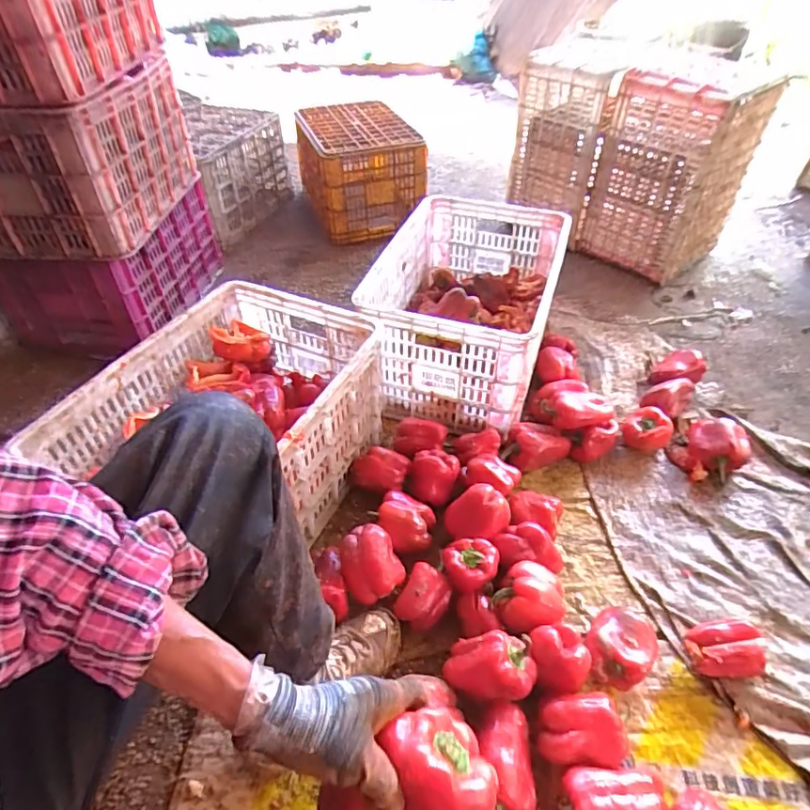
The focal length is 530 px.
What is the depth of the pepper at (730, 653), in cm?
78.3
